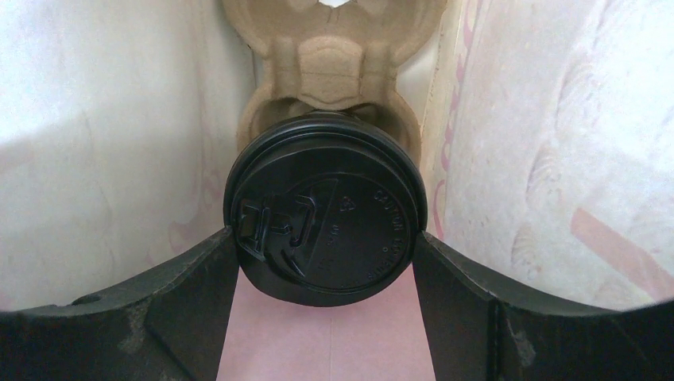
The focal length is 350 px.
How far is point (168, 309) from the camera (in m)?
0.083
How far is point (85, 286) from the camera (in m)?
0.198
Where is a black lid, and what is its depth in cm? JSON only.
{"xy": [326, 196], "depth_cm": 13.5}
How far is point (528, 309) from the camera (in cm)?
6.3
